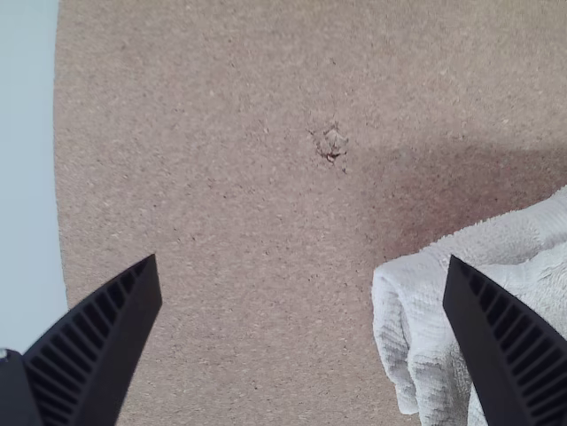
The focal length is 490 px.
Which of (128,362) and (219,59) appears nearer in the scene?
(128,362)

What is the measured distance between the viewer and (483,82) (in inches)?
7.22

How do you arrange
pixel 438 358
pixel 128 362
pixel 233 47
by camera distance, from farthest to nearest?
1. pixel 233 47
2. pixel 438 358
3. pixel 128 362

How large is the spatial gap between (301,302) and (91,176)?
4.04 inches

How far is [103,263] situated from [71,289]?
0.022 meters

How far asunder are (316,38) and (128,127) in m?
0.084

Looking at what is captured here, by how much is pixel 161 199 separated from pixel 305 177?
58 mm

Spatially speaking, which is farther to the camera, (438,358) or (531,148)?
(531,148)

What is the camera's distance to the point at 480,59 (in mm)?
182

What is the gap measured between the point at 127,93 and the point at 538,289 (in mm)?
179

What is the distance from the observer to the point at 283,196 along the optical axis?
0.189 m

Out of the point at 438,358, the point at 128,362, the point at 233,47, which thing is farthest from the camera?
the point at 233,47

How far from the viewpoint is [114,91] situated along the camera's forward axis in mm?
183

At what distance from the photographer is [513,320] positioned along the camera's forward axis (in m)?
0.100

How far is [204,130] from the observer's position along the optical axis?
185mm

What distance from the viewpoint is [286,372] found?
19.8 centimetres

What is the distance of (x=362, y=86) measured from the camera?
0.602 feet

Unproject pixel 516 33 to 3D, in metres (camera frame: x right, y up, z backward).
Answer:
(0.093, 0.082, -0.180)

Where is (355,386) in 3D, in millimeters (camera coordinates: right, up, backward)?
(22, -71, -200)

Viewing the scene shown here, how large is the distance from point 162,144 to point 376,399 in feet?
0.462

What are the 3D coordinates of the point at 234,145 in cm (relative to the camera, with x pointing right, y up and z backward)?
(-2.7, 3.0, -18.6)

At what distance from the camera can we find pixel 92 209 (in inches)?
7.47
